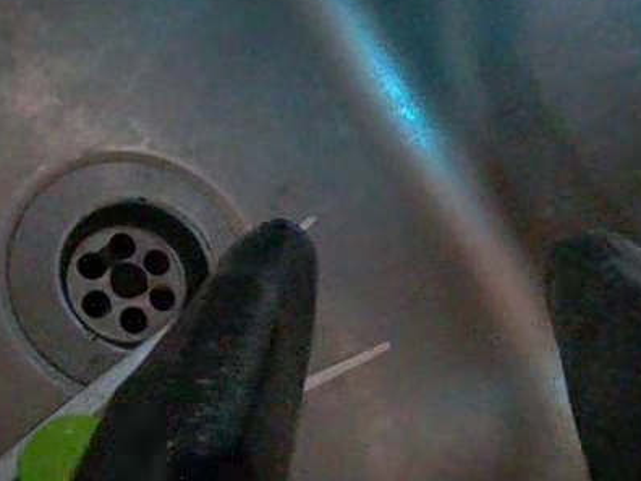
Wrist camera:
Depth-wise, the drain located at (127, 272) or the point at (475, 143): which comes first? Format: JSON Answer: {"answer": "drain located at (127, 272)"}
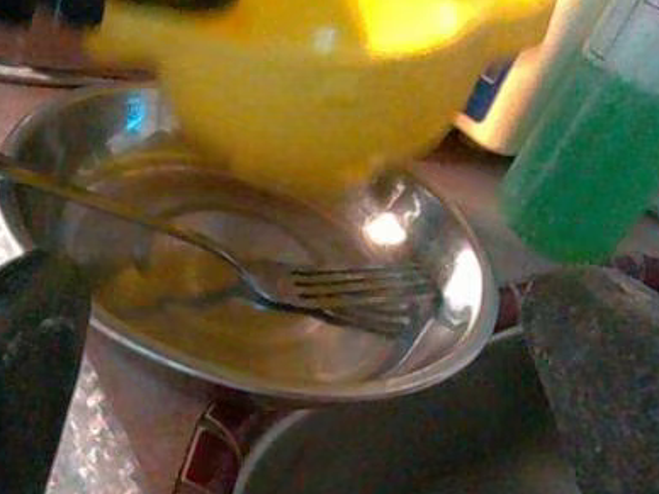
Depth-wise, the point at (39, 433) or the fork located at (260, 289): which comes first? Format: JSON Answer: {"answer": "point at (39, 433)"}
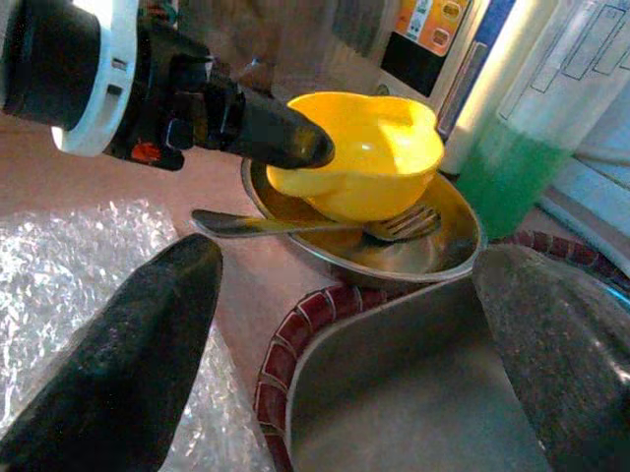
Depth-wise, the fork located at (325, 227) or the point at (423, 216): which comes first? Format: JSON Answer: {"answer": "fork located at (325, 227)"}
